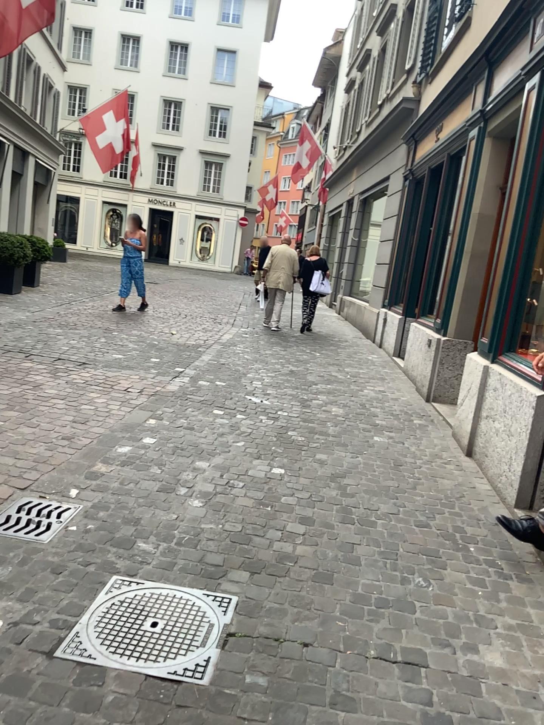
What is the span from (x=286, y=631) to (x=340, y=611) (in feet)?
0.86

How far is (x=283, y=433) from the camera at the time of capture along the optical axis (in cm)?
451

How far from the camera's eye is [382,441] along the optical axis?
4566mm

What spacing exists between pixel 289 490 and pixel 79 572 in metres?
1.38

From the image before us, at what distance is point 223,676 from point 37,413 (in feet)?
9.06

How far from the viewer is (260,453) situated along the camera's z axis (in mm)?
4035

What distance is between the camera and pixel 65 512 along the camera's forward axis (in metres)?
2.88

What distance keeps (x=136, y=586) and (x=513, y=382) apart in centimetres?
269

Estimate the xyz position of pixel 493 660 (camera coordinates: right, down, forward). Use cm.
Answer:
(79, 109, 215)

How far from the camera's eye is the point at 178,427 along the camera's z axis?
14.1 ft

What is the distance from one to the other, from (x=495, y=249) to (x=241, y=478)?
2.69 m

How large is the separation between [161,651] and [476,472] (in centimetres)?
271

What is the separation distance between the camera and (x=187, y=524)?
9.57ft

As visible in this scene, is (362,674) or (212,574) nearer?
(362,674)

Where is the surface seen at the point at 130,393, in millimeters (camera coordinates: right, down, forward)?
(-1155, 321, 4945)

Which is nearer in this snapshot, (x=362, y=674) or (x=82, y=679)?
(x=82, y=679)

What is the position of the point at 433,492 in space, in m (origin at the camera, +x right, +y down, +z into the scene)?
(0.99, 0.84, 3.65)

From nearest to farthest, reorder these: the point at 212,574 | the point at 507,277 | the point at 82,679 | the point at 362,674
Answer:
1. the point at 82,679
2. the point at 362,674
3. the point at 212,574
4. the point at 507,277

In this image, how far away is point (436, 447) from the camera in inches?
180

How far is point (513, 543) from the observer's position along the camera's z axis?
10.0 feet

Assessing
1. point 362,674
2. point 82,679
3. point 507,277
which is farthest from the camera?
point 507,277

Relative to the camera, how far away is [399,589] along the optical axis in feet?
8.32
